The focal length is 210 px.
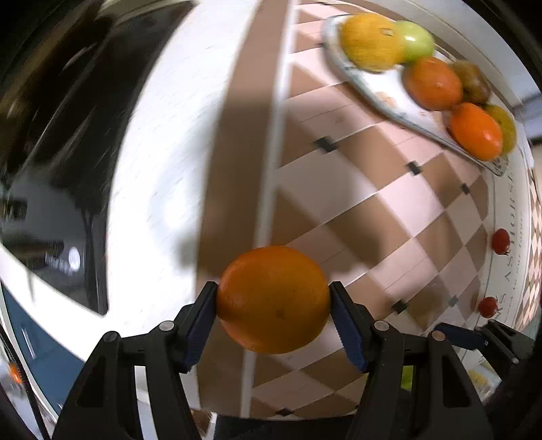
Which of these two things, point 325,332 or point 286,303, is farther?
point 325,332

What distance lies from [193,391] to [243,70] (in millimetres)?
286

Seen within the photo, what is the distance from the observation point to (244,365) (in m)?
0.135

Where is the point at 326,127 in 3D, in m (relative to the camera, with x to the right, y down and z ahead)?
(0.042, -0.078, 0.140)

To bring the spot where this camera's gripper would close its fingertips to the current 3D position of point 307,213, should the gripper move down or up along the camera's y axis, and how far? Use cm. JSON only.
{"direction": "up", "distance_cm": 4.6}

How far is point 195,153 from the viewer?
0.450ft

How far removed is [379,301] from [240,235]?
0.118 metres

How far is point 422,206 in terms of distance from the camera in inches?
5.59

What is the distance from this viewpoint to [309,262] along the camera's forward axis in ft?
0.316

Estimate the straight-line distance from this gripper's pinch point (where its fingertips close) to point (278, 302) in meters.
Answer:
0.045

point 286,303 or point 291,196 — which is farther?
point 291,196

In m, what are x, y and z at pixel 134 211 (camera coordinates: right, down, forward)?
(-0.107, -0.014, 0.136)

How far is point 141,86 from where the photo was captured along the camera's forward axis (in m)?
0.135

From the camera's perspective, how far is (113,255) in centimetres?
13.4

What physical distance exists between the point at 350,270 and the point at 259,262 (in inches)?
3.07

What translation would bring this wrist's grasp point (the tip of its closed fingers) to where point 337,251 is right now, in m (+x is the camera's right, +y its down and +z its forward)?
(0.046, -0.019, 0.008)

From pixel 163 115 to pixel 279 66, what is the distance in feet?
0.358

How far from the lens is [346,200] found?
14.0 centimetres

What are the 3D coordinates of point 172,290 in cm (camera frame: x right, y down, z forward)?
(-7.2, 4.4, 13.5)

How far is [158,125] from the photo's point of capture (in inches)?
5.40

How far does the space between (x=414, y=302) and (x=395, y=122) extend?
160 millimetres

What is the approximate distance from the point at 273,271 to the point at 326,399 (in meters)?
0.152

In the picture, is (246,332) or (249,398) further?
(249,398)

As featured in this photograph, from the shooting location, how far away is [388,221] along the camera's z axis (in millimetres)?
141

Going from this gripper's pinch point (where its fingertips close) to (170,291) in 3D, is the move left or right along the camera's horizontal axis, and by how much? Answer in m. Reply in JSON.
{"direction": "left", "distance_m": 0.075}
